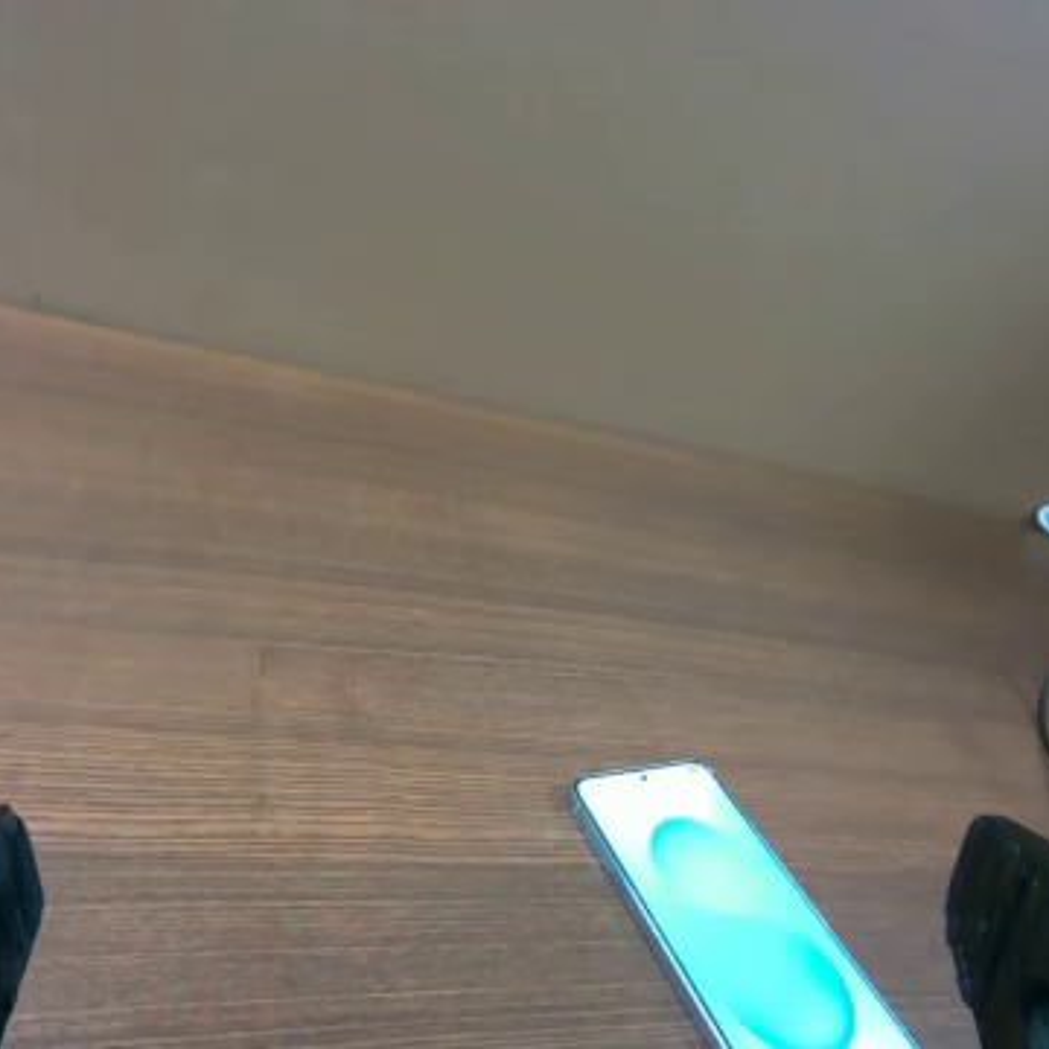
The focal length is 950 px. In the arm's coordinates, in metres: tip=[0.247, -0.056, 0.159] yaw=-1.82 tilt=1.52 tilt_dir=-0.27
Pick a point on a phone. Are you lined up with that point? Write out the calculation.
Phone: at (776, 989)
Going straight down, the gripper lands: below the picture
Offset right in the picture: about 0.152 m
Offset up in the picture: about 0.128 m
Picture right, in the arm's axes = (cos(yaw), sin(yaw)) = (cos(-1.82), sin(-1.82)) = (-0.247, -0.969)
Picture up, in the arm's axes = (-sin(yaw), cos(yaw)) = (0.969, -0.247)
Move = offset right * picture right + offset up * picture up = 0.152 * (-0.247, -0.969) + 0.128 * (0.969, -0.247) = (0.086, -0.179) m
Goal = tip + move = (0.247, -0.056) + (0.086, -0.179) = (0.333, -0.235) m
Distance to move = sqrt(0.086^2 + (-0.179)^2) = 0.199 m
Lined up (within 0.02 m)? 0.199 >= 0.02, so no
